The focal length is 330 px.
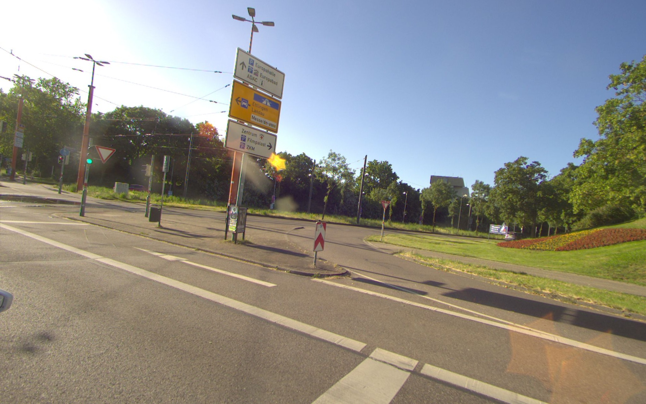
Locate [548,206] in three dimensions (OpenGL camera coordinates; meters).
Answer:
(22.02, 0.39, -32.58)

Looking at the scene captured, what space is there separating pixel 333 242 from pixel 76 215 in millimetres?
12693

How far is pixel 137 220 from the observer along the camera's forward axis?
1766 cm

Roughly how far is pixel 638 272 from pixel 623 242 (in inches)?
247

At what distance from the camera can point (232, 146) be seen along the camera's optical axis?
36.5 ft

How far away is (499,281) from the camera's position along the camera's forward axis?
1069 centimetres

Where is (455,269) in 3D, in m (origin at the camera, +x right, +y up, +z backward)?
(4.87, -2.09, -12.34)

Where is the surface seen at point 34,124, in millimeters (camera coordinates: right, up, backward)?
(-50028, 14303, -57195)

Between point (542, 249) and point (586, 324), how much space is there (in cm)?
1888

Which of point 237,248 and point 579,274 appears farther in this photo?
point 579,274

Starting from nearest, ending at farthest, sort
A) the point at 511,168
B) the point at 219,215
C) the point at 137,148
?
the point at 219,215, the point at 511,168, the point at 137,148

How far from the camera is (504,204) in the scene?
111 ft

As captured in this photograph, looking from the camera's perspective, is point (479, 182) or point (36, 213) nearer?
point (36, 213)

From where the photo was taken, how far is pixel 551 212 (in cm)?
3745

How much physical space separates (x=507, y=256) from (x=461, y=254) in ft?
12.2

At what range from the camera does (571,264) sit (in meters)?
18.9

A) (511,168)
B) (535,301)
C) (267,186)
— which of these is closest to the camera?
(535,301)

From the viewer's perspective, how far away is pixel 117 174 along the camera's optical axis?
5538cm

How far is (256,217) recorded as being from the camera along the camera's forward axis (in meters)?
32.8

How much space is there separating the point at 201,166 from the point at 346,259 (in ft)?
159

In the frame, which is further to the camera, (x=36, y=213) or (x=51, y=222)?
(x=36, y=213)

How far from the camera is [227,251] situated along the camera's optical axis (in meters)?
10.0

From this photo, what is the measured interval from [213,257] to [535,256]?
21.1 metres
